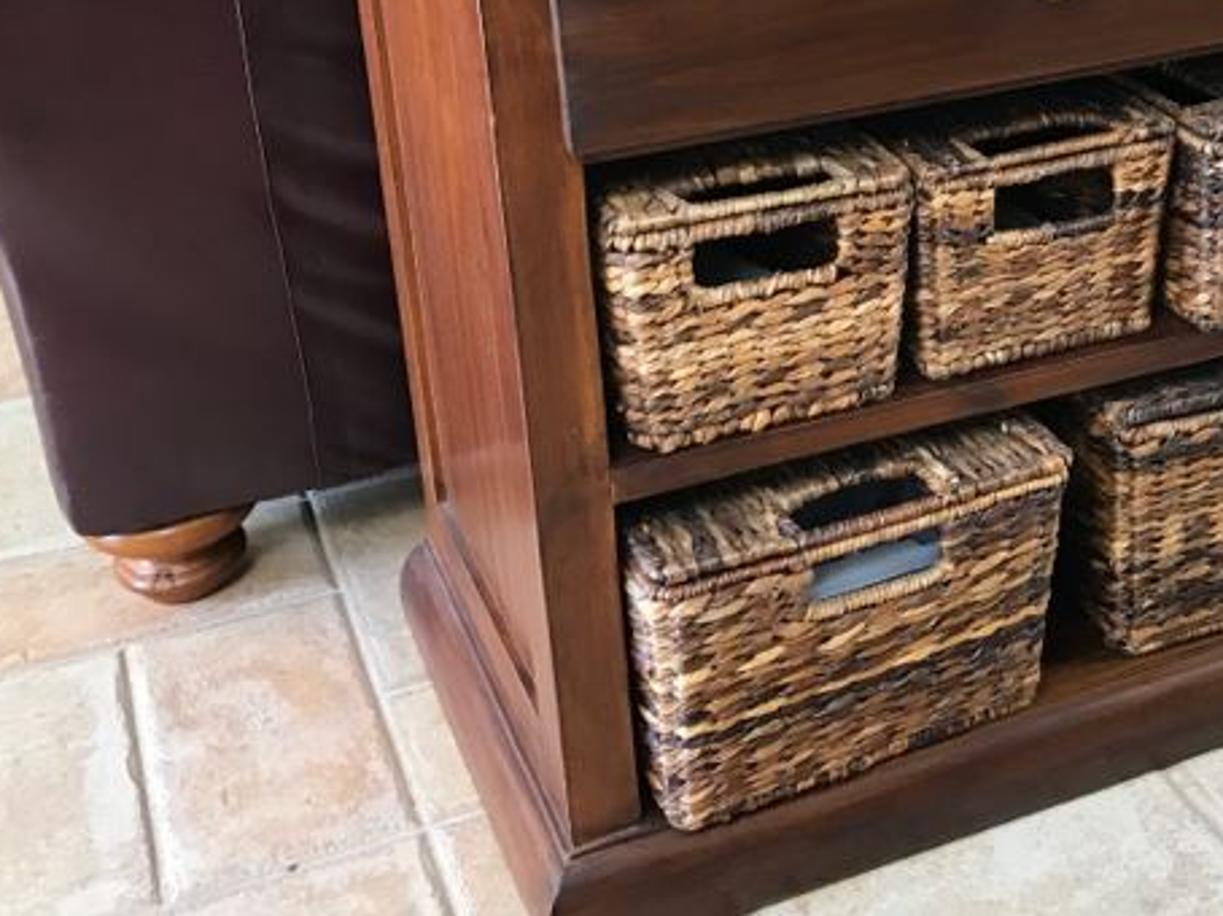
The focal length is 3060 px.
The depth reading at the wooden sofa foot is 266 centimeters.
